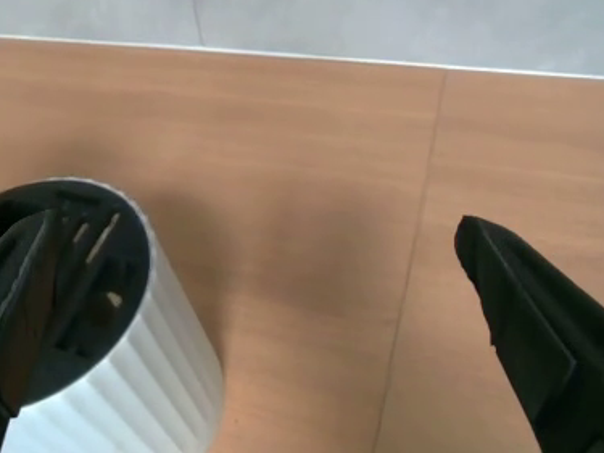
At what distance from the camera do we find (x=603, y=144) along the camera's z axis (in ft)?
1.85

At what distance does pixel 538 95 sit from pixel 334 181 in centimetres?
24.6

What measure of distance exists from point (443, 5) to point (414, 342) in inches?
14.42

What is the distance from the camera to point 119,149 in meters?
0.62

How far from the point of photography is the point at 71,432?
260 mm

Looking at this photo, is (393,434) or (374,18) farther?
(374,18)

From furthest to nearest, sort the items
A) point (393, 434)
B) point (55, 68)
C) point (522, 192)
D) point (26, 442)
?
point (55, 68), point (522, 192), point (393, 434), point (26, 442)

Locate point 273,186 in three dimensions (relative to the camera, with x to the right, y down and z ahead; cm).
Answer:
(-3.2, -4.2, 56.1)

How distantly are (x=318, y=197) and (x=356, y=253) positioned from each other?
3.15 inches

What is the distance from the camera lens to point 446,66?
0.65 metres

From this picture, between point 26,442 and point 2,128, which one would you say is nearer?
point 26,442

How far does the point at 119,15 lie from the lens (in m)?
0.69

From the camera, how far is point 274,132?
2.023 ft

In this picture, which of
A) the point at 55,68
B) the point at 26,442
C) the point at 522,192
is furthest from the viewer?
the point at 55,68

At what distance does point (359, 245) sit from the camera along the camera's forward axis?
1.652 ft

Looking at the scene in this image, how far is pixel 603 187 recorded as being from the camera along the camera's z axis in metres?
0.53

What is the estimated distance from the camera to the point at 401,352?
43.2cm

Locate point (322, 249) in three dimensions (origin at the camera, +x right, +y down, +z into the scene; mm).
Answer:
(17, 22, 503)

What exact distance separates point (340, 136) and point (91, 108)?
1.110 feet

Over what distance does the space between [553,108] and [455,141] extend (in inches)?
4.35

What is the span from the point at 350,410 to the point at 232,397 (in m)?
0.09

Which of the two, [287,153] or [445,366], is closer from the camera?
[445,366]

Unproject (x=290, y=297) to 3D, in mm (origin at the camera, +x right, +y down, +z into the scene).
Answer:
(-12, 63, 472)
